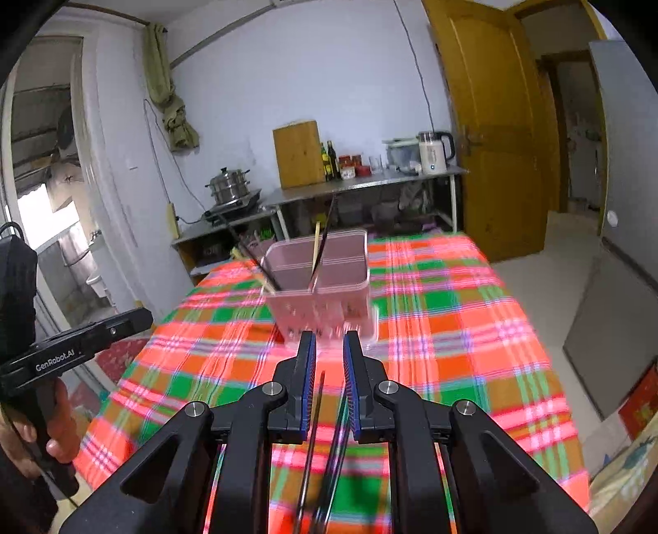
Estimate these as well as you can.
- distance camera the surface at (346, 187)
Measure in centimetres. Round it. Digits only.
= 131
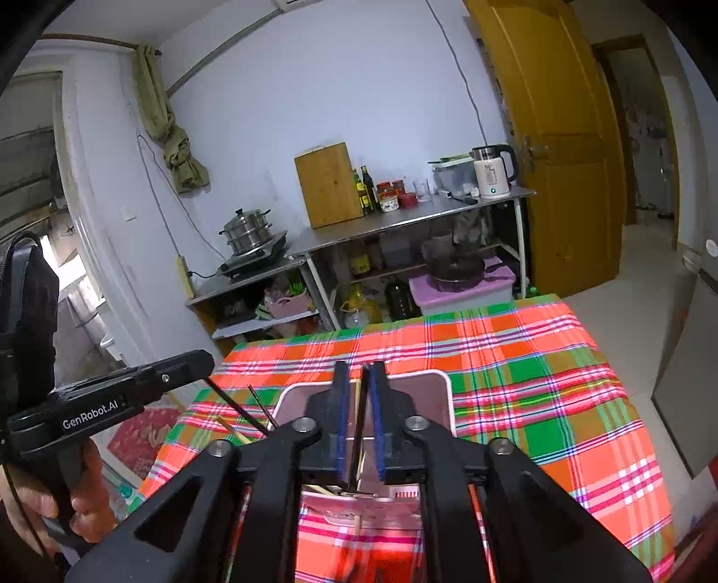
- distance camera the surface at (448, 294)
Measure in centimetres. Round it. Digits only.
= 128
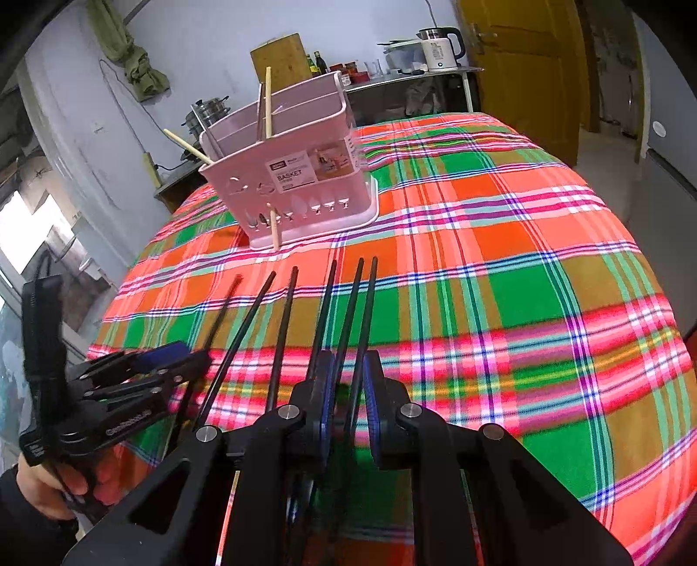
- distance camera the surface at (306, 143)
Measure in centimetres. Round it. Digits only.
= 19
